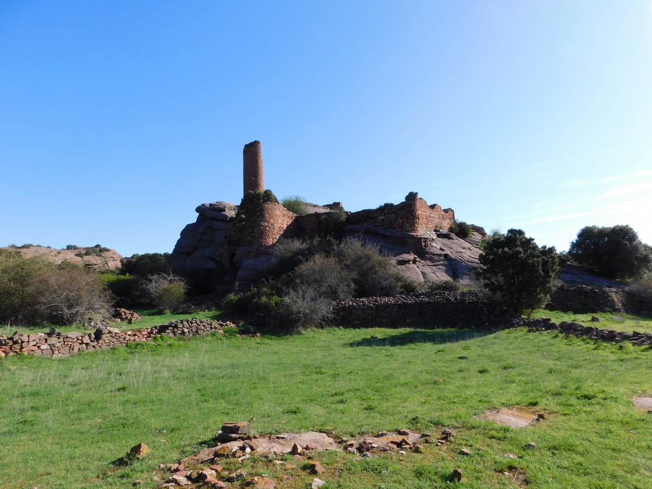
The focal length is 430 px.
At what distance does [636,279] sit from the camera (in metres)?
29.1

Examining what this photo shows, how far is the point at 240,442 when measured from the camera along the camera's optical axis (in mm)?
5789

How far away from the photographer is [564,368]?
404 inches

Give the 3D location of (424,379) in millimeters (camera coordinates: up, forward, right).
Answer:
(-3081, 9906, 2242)

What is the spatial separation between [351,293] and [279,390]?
14305 mm

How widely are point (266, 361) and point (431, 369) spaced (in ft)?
16.4

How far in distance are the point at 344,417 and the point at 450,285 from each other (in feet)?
61.6

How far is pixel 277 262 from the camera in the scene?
2728 centimetres

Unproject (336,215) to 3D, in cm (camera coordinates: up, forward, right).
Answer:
(215, 3177, 75)

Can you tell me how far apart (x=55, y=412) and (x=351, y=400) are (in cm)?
559

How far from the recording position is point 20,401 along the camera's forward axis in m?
8.91

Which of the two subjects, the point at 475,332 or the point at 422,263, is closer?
the point at 475,332

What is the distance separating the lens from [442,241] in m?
30.2

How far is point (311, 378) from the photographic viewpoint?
34.9ft

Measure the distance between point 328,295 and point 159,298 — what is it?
38.3ft

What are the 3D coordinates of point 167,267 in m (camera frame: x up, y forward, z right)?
(-1.86, 34.97, -12.80)

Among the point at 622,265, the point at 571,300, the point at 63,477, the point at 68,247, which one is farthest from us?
the point at 68,247

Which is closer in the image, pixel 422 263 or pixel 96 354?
pixel 96 354

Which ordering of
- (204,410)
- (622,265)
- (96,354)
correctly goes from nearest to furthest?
1. (204,410)
2. (96,354)
3. (622,265)

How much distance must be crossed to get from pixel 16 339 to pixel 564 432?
1478 cm

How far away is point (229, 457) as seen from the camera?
532cm

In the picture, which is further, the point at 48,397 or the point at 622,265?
the point at 622,265

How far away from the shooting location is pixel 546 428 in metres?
6.27
